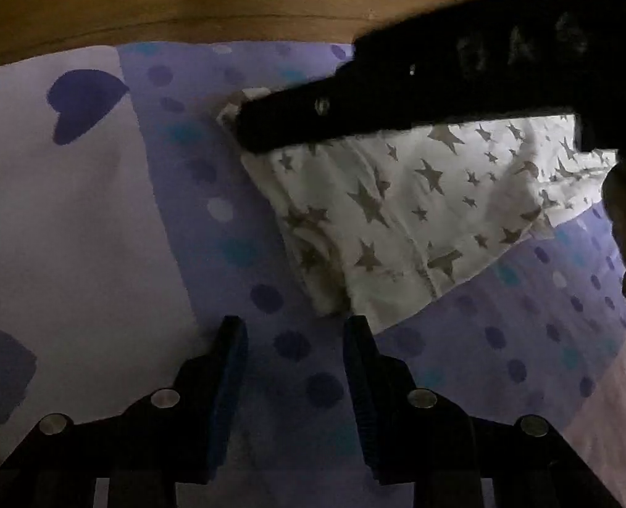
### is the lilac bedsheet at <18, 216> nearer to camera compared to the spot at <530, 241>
yep

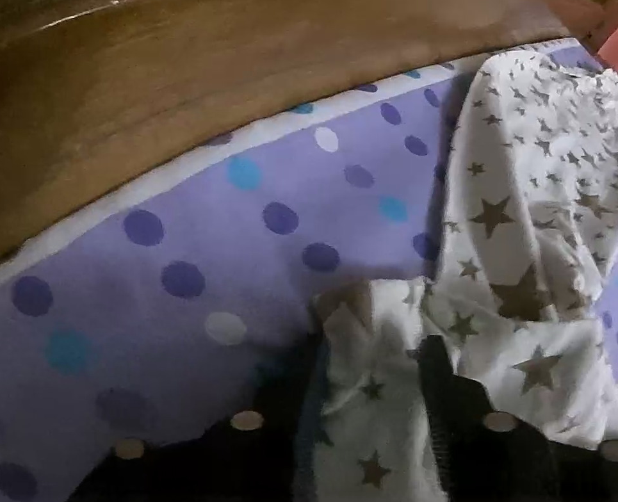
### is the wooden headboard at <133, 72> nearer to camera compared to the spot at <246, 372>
yep

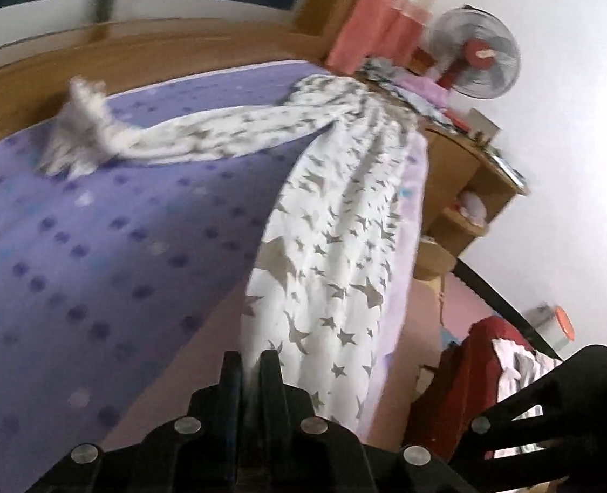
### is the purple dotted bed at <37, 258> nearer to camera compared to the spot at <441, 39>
yep

